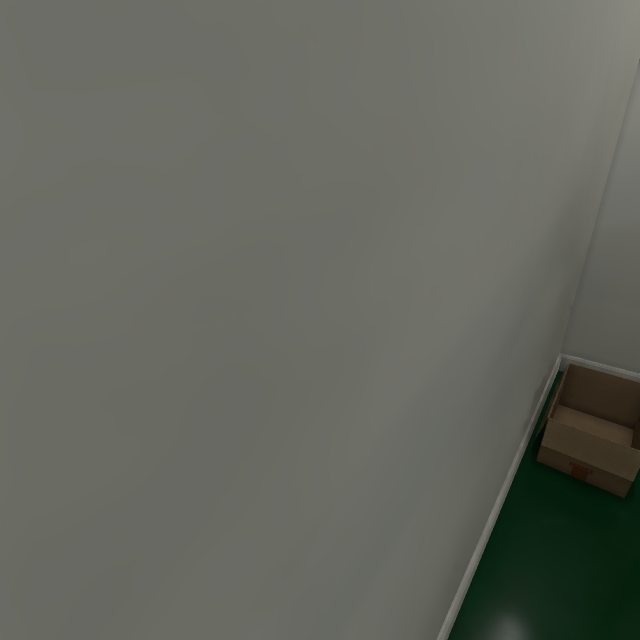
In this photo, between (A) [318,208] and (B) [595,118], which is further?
(B) [595,118]

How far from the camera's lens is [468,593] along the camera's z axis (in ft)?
3.653

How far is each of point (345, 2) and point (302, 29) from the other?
3.3 centimetres

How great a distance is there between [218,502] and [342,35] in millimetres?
226

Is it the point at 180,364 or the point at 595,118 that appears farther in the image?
the point at 595,118

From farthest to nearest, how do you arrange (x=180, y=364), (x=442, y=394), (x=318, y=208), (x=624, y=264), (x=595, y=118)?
(x=624, y=264) → (x=595, y=118) → (x=442, y=394) → (x=318, y=208) → (x=180, y=364)

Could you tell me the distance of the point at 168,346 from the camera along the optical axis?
0.137 meters

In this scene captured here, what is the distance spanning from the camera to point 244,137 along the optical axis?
0.140 meters

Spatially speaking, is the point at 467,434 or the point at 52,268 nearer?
the point at 52,268

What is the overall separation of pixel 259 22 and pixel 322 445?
0.223m

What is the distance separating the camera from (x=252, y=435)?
0.187 m

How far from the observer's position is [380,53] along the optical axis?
18.9cm

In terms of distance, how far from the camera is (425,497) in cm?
49.2

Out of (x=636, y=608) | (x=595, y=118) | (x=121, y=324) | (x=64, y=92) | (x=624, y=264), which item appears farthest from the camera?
(x=624, y=264)

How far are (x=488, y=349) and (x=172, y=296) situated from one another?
0.531m

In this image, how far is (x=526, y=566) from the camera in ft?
3.789

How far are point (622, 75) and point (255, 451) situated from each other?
1349 mm

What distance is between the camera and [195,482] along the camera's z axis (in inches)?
6.49

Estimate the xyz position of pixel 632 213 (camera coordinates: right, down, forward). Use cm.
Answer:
(119.7, -40.8, 140.4)

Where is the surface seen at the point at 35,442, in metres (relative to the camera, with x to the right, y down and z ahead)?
(-0.086, 0.037, 0.111)

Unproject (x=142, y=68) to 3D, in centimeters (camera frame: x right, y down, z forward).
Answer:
(-5.2, -7.4, 10.7)

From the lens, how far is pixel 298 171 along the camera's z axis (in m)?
0.165

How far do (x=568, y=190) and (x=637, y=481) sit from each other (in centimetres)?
121.8
